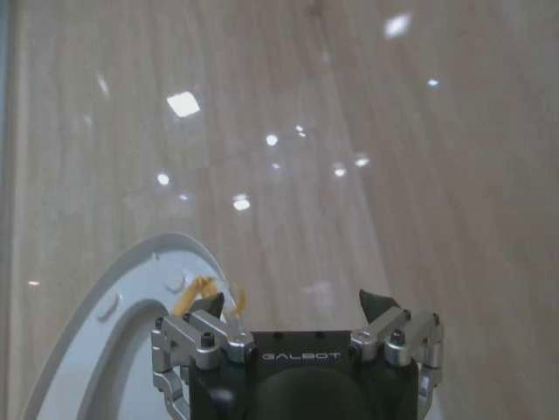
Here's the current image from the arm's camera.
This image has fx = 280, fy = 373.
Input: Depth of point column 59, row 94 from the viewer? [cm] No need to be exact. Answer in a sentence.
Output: From the lens, point column 59, row 94 is about 95 cm away.
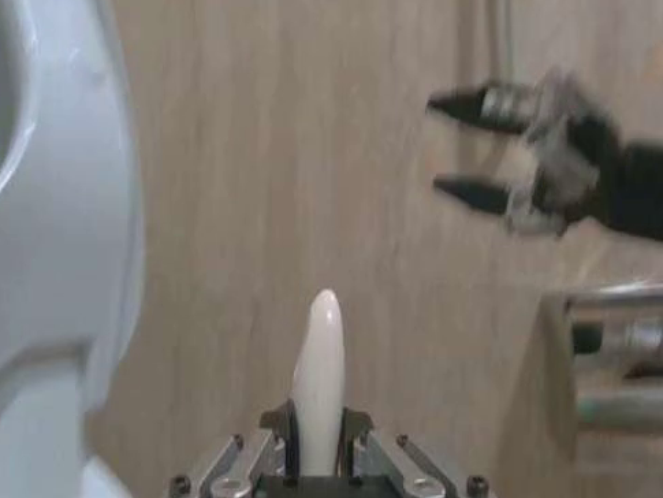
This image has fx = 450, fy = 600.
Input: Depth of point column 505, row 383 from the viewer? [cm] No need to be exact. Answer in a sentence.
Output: From the lens, point column 505, row 383 is about 52 cm away.
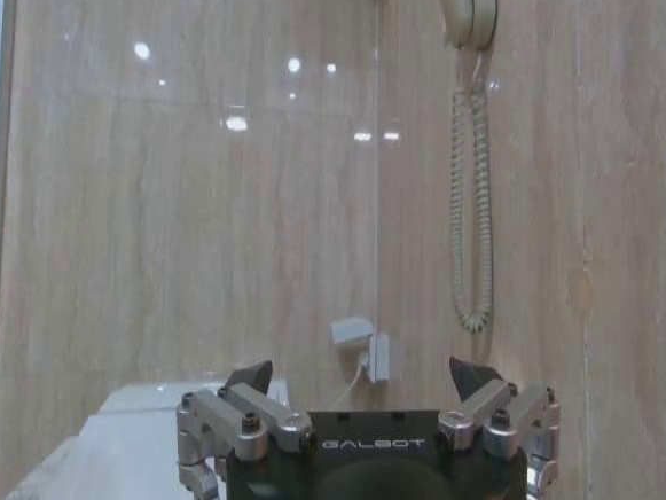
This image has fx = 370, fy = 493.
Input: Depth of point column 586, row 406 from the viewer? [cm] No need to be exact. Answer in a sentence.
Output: From the lens, point column 586, row 406 is about 29 cm away.
